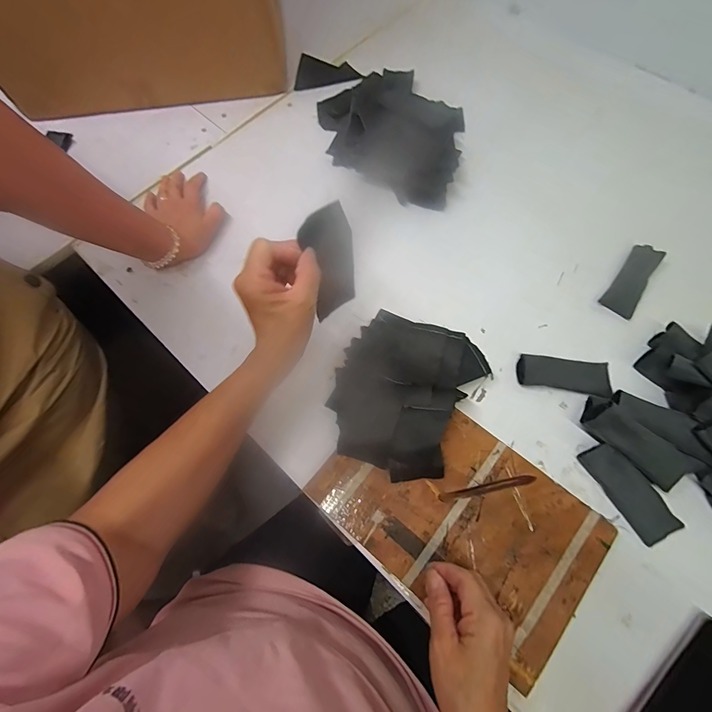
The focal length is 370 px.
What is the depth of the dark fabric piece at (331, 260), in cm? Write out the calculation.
Opposite edges: (317, 209), (343, 304)
Physical size ~ 9.7 cm
Size in the image = sqrt((343 - 317)**2 + (304 - 209)**2) = 98 px
Distance = focal length * physical size / size in the image = 370 * 9.7 / 98 = 36.6 cm
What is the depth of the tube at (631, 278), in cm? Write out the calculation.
Opposite edges: (649, 245), (613, 312)
Physical size ~ 9.7 cm
Size in the image = sqrt((649 - 613)**2 + (312 - 245)**2) = 76 px
Distance = focal length * physical size / size in the image = 370 * 9.7 / 76 = 47.2 cm
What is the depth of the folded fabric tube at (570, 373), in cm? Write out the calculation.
Opposite edges: (515, 369), (610, 381)
Physical size ~ 11.1 cm
Size in the image = sqrt((610 - 515)**2 + (381 - 369)**2) = 96 px
Distance = focal length * physical size / size in the image = 370 * 11.1 / 96 = 42.8 cm
